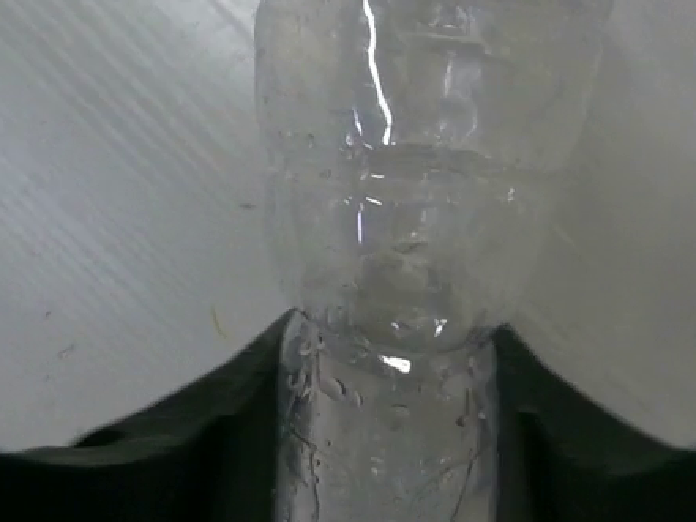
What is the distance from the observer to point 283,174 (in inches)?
6.15

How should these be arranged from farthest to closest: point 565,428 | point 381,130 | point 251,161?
point 251,161, point 381,130, point 565,428

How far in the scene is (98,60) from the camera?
15.6 cm

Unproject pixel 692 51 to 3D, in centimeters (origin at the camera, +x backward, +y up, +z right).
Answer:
(-14.1, 5.1, 8.4)

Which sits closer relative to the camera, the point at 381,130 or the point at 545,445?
the point at 545,445

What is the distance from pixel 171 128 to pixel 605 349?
4.93 inches

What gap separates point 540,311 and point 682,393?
4.6 centimetres

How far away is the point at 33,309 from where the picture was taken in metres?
0.172

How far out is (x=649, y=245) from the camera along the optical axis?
15.2 centimetres

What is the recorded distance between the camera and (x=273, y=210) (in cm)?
16.0

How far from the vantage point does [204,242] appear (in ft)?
0.537

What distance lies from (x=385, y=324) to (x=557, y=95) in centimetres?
6.7

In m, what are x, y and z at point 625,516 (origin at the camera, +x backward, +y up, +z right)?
(-0.060, -0.026, 0.028)

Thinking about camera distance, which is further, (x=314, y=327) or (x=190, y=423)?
(x=314, y=327)

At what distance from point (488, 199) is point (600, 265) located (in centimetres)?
3.8

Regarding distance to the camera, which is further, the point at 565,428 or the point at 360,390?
the point at 360,390

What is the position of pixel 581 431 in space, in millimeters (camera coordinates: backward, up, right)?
(-77, -22, 30)

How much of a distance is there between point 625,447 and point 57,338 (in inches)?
5.94

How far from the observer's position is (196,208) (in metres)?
0.162

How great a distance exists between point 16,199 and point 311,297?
0.082 metres

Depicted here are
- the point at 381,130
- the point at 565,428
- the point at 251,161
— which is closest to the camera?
the point at 565,428

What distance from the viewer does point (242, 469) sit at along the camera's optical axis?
4.64 inches

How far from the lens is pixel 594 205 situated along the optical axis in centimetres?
15.1
